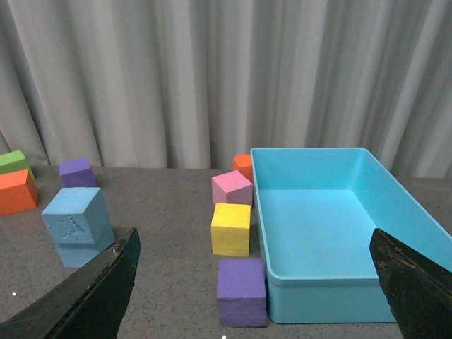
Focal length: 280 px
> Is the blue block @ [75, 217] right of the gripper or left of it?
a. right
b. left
b. left
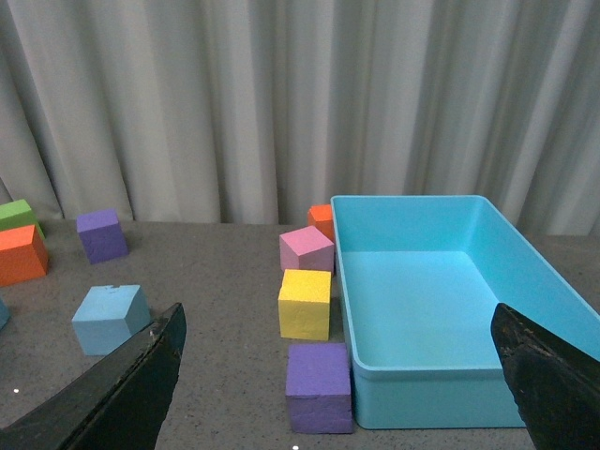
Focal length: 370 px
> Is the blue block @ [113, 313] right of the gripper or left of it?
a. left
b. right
a. left
